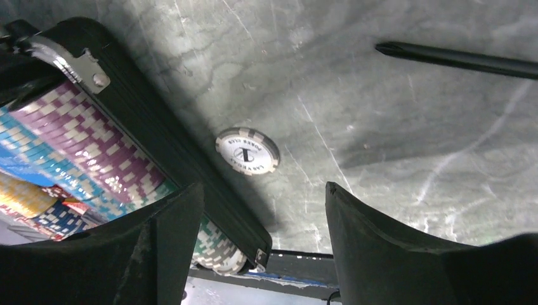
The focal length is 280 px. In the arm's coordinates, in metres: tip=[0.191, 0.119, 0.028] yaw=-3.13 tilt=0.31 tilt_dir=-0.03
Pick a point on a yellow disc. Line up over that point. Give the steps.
Yellow disc: at (23, 196)
Where the gripper would land: (275, 156)
Error right in the picture ≈ -0.231 m
Error up in the picture ≈ -0.091 m
Picture right, in the arm's axes = (cos(yaw), sin(yaw)) = (cos(-3.13), sin(-3.13)) = (-1.000, -0.012)
Picture up, in the arm's axes = (-sin(yaw), cos(yaw)) = (0.012, -1.000)
Move = error right × picture right + error up × picture up = -0.231 × (-1.000, -0.012) + (-0.091) × (0.012, -1.000) = (0.230, 0.094) m
New position = tip + move = (0.191, 0.119) + (0.230, 0.094) = (0.421, 0.213) m
Distance to move = √(0.230² + 0.094²) = 0.248 m
Lined up to begin with (within 0.02 m)? 0.248 ≥ 0.02, so no
